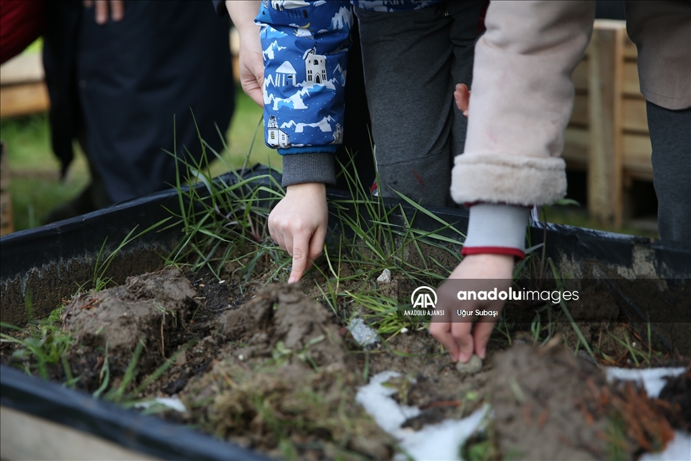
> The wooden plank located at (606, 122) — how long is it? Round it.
0.5m
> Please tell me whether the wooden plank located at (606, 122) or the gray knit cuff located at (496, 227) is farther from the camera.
The wooden plank
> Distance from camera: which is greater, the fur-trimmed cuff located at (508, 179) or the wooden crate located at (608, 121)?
The wooden crate
